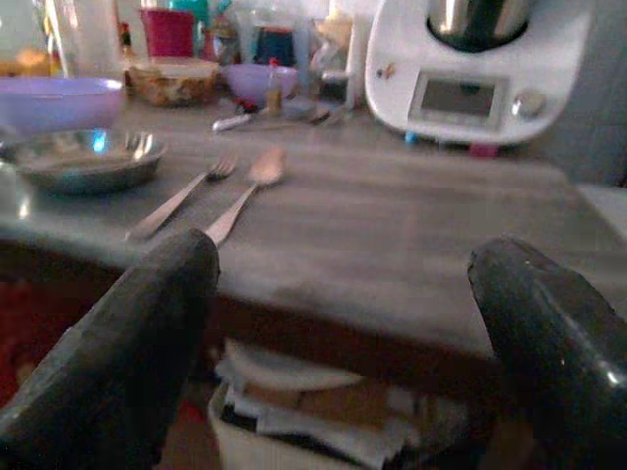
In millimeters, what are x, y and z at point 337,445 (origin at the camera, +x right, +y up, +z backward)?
(41, -352, -634)

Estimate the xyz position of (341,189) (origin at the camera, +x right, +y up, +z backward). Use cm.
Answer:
(2.8, 3.7, -38.0)

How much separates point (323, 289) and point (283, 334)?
0.042 metres

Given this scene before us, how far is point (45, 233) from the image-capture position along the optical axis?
0.914 ft

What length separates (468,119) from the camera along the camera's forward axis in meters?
0.524

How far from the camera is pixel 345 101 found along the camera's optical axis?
74.1 centimetres

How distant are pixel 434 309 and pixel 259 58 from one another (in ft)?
2.486

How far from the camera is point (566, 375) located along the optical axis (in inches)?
2.51

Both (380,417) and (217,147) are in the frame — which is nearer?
(217,147)

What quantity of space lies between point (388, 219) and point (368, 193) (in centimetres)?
5.6

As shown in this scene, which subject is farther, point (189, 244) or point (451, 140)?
point (451, 140)

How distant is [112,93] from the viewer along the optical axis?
1.383 ft

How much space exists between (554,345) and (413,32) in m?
0.620

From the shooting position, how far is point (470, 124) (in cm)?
52.2

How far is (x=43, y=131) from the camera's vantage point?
40.1 cm

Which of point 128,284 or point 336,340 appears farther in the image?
point 336,340

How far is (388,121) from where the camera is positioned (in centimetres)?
55.2
